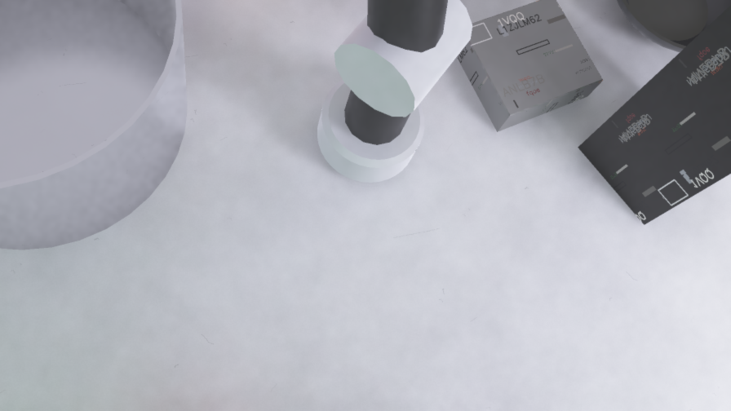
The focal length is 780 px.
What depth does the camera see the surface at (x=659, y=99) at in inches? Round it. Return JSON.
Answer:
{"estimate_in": 18}
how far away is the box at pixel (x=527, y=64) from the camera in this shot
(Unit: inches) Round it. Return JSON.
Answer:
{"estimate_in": 21}
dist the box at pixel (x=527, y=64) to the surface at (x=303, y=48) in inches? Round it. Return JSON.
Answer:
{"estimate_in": 6}
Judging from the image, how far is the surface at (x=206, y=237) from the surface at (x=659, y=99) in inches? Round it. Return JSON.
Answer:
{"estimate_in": 12}
